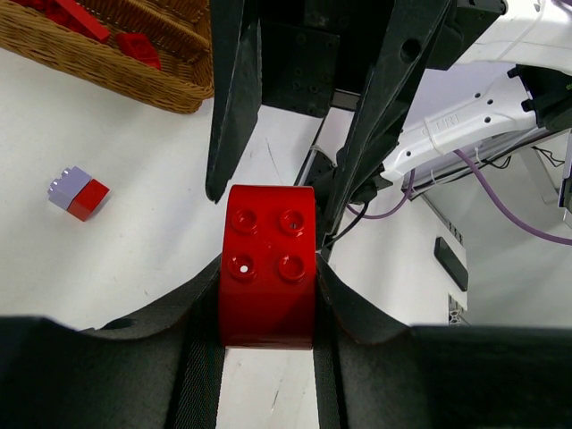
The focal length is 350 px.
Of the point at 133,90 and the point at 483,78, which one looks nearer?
the point at 133,90

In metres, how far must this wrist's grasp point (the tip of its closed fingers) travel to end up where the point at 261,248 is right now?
0.035

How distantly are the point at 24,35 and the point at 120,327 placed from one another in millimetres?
419

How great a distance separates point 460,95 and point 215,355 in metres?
0.757

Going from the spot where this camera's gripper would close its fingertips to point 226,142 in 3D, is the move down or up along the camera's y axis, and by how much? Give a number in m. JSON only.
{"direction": "up", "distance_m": 0.051}

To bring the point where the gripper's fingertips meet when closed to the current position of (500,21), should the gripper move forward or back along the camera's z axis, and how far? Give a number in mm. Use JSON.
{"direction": "forward", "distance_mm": 129}

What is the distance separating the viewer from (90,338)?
43 mm

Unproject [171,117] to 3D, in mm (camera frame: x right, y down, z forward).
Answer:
(-155, -136, 477)

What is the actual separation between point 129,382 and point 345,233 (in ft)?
2.033

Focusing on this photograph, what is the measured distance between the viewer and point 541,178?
744 mm

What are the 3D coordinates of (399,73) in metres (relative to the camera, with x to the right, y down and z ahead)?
(0.043, -0.053, 0.129)

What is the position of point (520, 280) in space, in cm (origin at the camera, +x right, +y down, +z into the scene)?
(72.9, 19.6, 107.0)

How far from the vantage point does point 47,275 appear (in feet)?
1.051

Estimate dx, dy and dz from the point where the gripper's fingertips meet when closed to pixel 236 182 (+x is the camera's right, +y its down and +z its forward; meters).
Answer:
(-0.065, -0.068, 0.366)

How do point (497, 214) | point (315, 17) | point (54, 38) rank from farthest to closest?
1. point (497, 214)
2. point (54, 38)
3. point (315, 17)

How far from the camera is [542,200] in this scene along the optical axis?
0.822m

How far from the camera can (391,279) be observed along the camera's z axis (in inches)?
27.94

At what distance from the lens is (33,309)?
0.305 m

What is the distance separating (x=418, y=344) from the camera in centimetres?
3.4

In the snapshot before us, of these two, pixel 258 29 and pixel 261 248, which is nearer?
pixel 261 248

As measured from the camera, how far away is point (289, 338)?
0.111 m

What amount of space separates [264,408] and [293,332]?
364 mm

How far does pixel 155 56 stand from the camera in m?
0.453

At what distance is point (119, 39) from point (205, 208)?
237 mm

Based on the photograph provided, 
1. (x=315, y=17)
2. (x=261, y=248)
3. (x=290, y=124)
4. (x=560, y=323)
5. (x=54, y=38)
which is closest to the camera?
(x=261, y=248)

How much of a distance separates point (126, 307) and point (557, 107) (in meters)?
0.519
